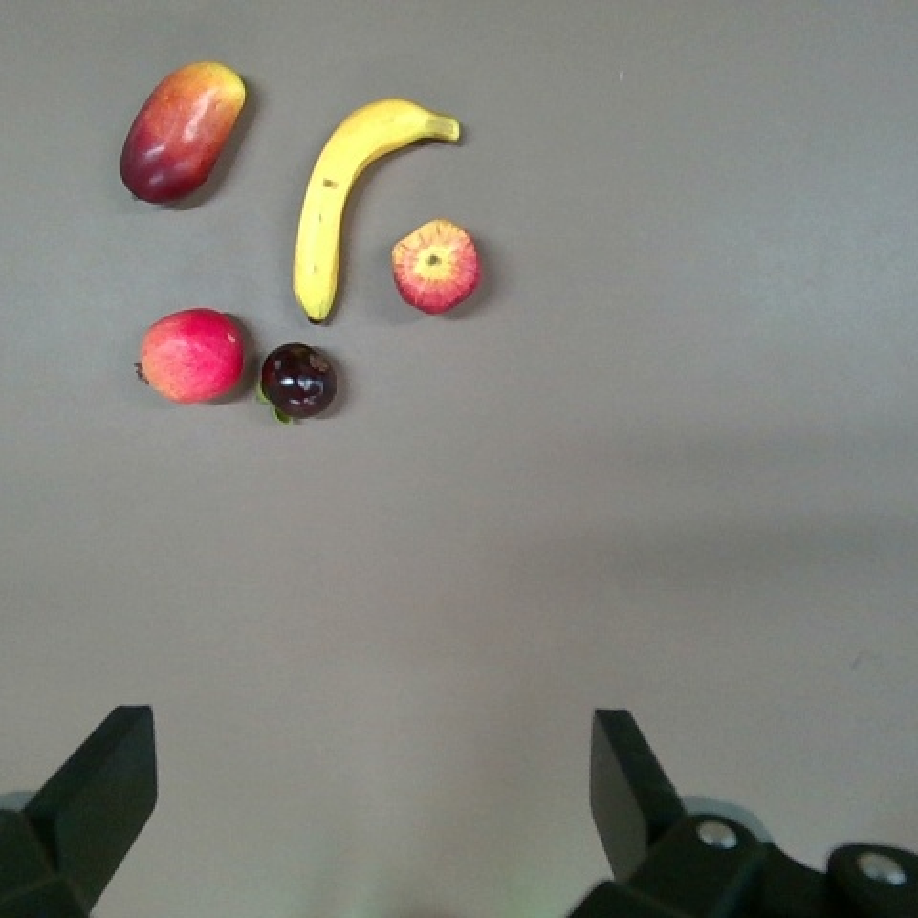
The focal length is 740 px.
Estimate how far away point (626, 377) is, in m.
0.62
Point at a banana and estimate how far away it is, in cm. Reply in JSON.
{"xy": [385, 125], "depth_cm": 56.7}
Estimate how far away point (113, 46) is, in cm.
60.2
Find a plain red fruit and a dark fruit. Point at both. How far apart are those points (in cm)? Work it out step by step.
Plain red fruit: pixel (190, 364), depth ≈ 57.4 cm
Dark fruit: pixel (295, 373), depth ≈ 58.1 cm
Difference across the image ≈ 8.1 cm
Depth difference = 58.1 − 57.4 = 0.7 cm
Total distance = √(difference across the image² + depth difference²) = √(8.1² + 0.7²) = 8.1 cm
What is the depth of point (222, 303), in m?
0.63
